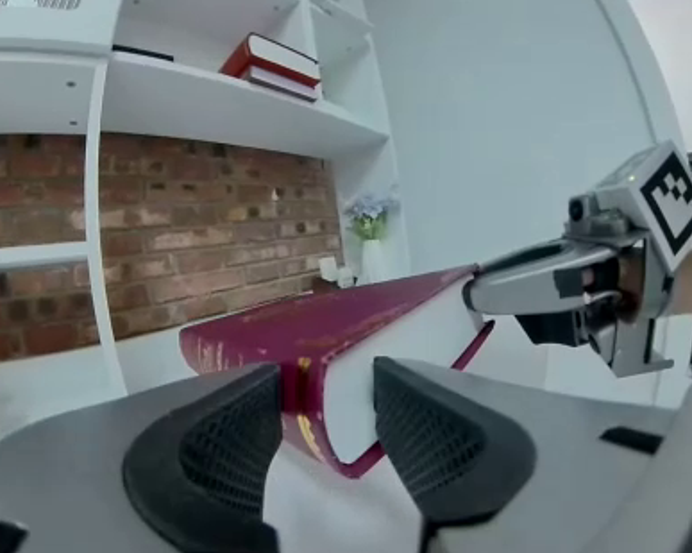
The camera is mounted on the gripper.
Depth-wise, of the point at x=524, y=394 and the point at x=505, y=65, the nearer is the point at x=524, y=394.
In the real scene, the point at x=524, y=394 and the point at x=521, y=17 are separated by 114.0 cm, point to point.
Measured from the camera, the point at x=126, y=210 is 47.4 cm away.
